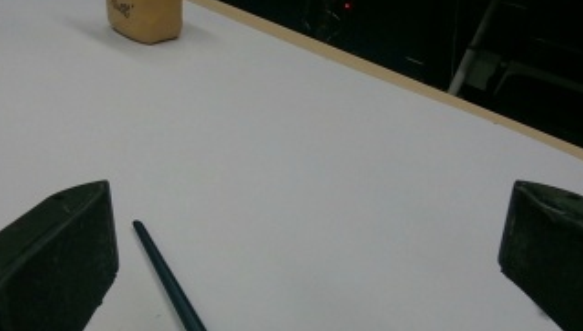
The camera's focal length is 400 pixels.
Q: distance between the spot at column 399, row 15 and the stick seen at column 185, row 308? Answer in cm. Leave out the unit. 193.1
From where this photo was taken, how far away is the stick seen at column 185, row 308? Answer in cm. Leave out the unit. 18.0
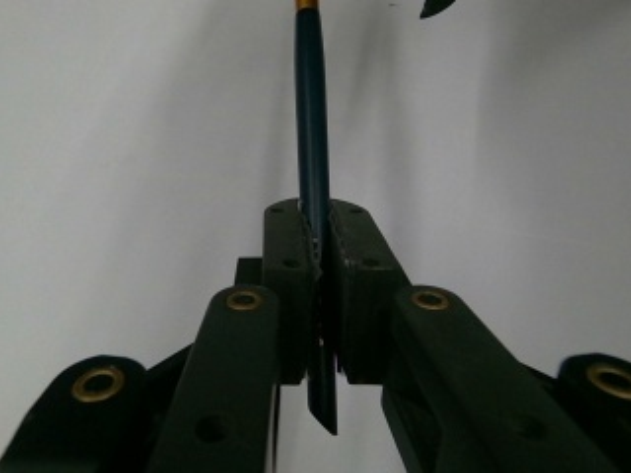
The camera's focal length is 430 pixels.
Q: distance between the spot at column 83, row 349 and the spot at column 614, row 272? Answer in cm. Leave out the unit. 18.5
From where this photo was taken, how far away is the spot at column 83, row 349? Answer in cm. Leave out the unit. 14.7
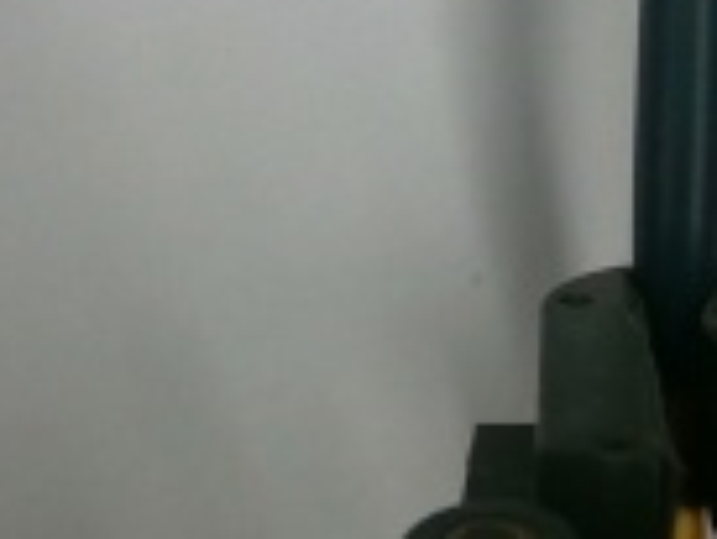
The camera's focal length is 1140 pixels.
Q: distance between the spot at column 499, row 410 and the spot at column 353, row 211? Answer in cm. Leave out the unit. 2.7
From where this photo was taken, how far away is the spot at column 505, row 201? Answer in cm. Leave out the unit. 12.2
